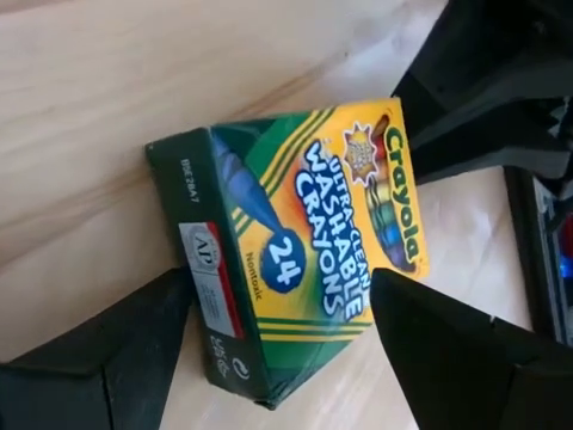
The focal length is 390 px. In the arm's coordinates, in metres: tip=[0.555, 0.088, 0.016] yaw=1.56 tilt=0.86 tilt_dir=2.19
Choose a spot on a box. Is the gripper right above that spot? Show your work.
Box: at (288, 190)
Spot straight below the gripper: (278, 282)
Gap right in the picture ≈ -0.006 m (measured parallel to the ground, though from here the point appears right of the landing spot)
Gap up in the picture ≈ 0.024 m
Picture right, in the arm's axes = (cos(yaw), sin(yaw)) = (cos(1.56), sin(1.56)) = (0.011, 1.000)
Picture up, in the arm's axes = (-sin(yaw), cos(yaw)) = (-1.000, 0.011)
Move = gap right * picture right + gap up * picture up = -0.006 * (0.011, 1.000) + 0.024 * (-1.000, 0.011) = (-0.024, -0.006) m
Target = tip + move = (0.555, 0.088) + (-0.024, -0.006) = (0.531, 0.082) m
Distance to move = sqrt((-0.024)^2 + (-0.006)^2) = 0.025 m
Lined up (within 0.02 m)? 0.025 >= 0.02, so no
